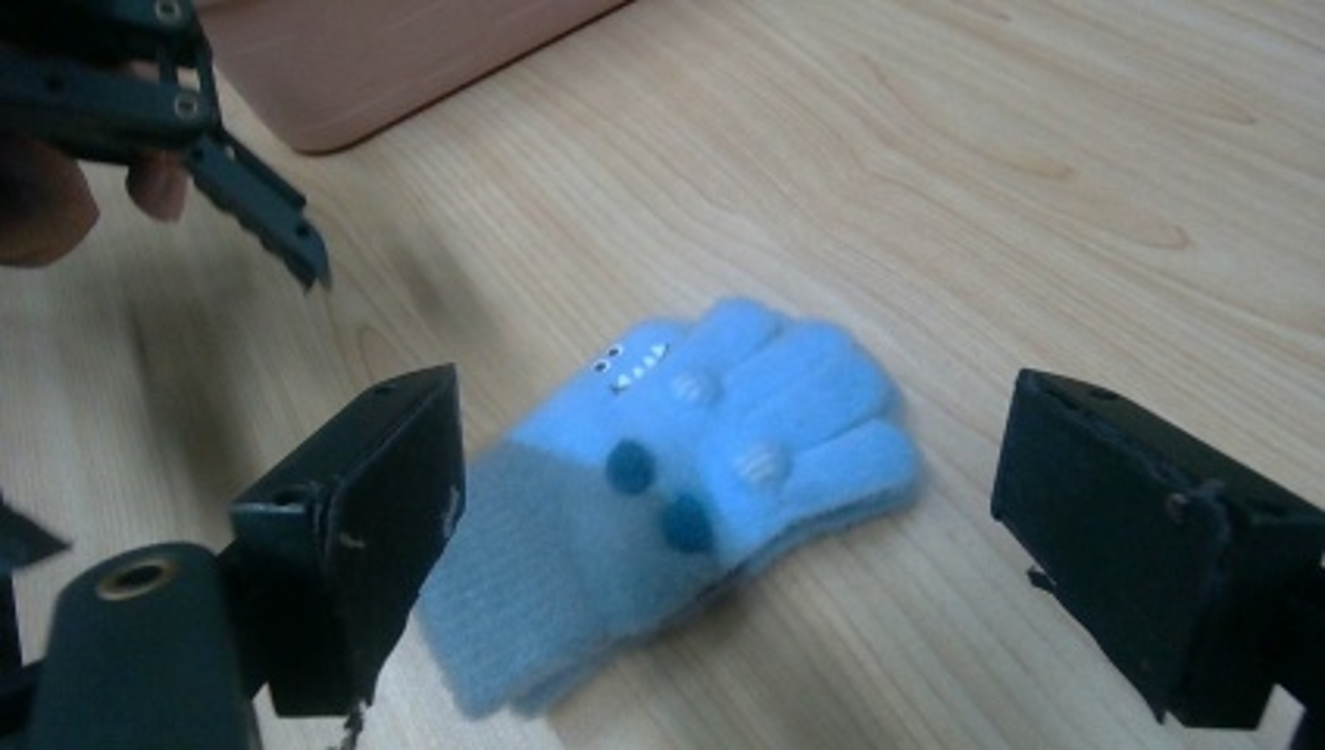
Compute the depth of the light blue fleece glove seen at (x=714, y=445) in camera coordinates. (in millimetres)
181 millimetres
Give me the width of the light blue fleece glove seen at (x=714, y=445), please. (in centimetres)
6.9 centimetres
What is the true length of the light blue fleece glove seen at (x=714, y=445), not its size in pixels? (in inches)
5.1 inches
